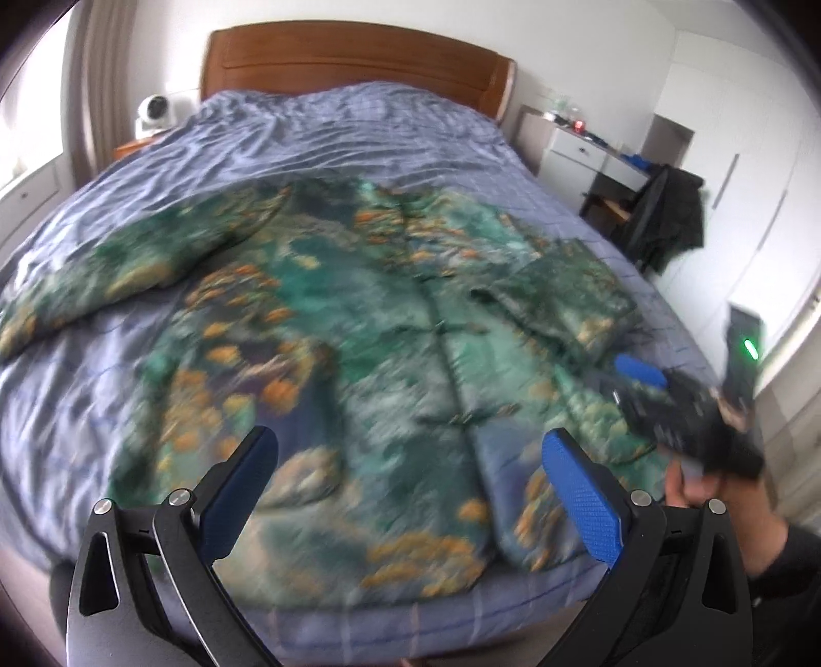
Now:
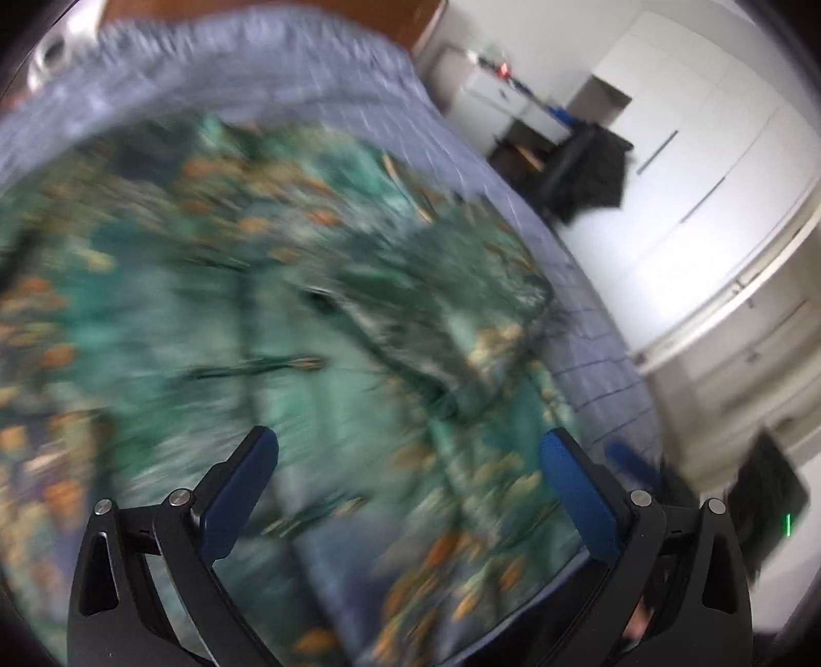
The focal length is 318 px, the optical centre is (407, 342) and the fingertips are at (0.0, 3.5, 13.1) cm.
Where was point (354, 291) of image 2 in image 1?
[503, 290]
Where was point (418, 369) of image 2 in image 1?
[546, 333]
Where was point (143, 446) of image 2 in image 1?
[366, 364]
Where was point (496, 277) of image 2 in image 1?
[592, 291]
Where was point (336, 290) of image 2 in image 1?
[493, 288]
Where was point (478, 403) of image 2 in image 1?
[586, 361]
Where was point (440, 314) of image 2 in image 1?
[557, 308]
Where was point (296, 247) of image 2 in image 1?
[452, 268]
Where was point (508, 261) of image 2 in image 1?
[599, 281]
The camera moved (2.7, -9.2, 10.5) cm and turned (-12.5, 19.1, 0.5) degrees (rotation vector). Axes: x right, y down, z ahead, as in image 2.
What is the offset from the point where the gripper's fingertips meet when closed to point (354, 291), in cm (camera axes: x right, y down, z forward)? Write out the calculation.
Match in image 1: (503, 290)
Lens distortion: small
With the camera's turn undone = (503, 290) rotated by (12.5, -19.1, -0.5) degrees = (395, 218)
Disparity in y = 218 - 291 = -73 px
Pixels from centre = 218 - 342 = -124 px
Depth = (focal length · move down - pixels from centre · move ahead) / disparity = (318 · (-9.2) - (-124) · 10.5) / (-73) = (-2925.6 - (-1302)) / (-73) = -1623.6 / (-73) = 22.2 cm
Right of the camera = (x - centre x) · depth / focal length = (354 - 407) · 22.2 / 318 = -3.7 cm
Down from the camera = (y - centre y) · depth / focal length = (291 - 342) · 22.2 / 318 = -3.6 cm
From the fingertips = (right, down, depth) - fingertips = (-3.7, -3.6, 22.2) - (0.0, 3.5, 13.1) = (-3.7, -7.1, 9.1) cm
Would the fingertips close on that exact spot? no
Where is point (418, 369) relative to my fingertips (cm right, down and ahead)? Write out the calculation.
Match in image 1: (546, 333)
Lens distortion: small
With the camera's turn undone = (546, 333) rotated by (12.5, -19.1, -0.5) degrees = (434, 264)
Disparity in y = 264 - 369 = -105 px
Pixels from centre = 264 - 342 = -78 px
Depth = (focal length · move down - pixels from centre · move ahead) / disparity = (318 · (-9.2) - (-78) · 10.5) / (-105) = (-2925.6 - (-819)) / (-105) = -2106.6 / (-105) = 20.1 cm
Right of the camera = (x - centre x) · depth / focal length = (418 - 407) · 20.1 / 318 = 0.7 cm
Down from the camera = (y - centre y) · depth / focal length = (369 - 342) · 20.1 / 318 = 1.7 cm
From the fingertips = (right, down, depth) - fingertips = (0.7, 1.7, 20.1) - (0.0, 3.5, 13.1) = (0.7, -1.8, 7.0) cm
Would the fingertips close on that exact spot? no
